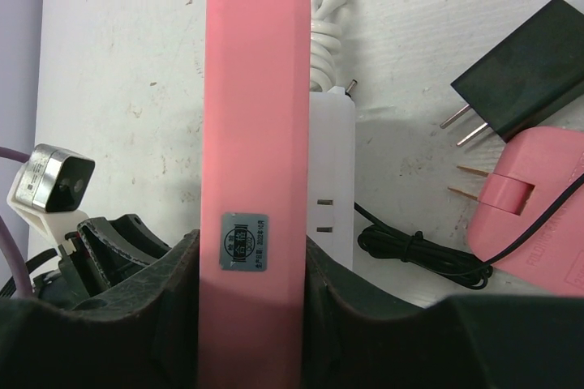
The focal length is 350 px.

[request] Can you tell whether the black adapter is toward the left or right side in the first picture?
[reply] right
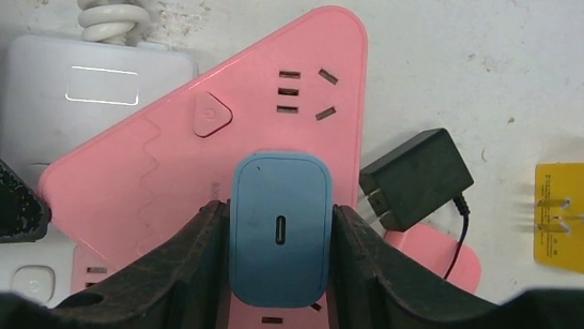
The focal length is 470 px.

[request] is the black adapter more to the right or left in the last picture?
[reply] right
